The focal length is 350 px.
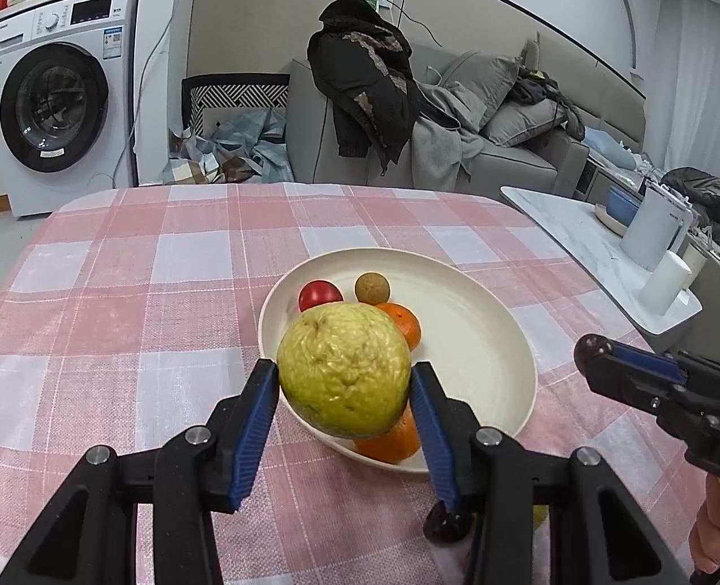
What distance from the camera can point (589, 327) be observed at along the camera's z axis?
0.324 metres

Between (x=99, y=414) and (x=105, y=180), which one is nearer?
(x=99, y=414)

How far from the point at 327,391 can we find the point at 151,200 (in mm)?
361

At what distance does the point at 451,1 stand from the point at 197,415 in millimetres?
2067

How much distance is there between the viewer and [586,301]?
36.3cm

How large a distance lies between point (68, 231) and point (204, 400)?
264 mm

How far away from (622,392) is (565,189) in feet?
5.621

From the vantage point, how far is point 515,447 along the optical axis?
0.076 m

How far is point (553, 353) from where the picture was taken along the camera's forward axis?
28.2 centimetres

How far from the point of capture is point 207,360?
211mm

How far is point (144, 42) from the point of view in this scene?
743 mm

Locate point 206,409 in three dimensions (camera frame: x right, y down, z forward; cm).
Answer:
(-9.0, 7.1, 18.5)

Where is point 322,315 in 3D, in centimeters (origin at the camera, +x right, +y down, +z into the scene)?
(-1.2, 0.8, 11.7)

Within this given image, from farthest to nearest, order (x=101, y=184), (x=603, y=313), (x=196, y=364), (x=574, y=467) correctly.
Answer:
(x=101, y=184) → (x=603, y=313) → (x=196, y=364) → (x=574, y=467)

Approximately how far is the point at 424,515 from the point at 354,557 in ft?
0.150

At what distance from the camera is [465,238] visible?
16.17 inches

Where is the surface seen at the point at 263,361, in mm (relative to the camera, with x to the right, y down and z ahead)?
(-34, 24, 118)

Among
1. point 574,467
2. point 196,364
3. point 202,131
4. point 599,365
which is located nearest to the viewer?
point 574,467

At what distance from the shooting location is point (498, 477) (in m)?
0.067

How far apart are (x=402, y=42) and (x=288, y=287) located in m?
1.203

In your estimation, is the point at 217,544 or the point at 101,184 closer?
the point at 217,544

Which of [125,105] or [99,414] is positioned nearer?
[99,414]

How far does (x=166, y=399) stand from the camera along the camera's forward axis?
181 mm
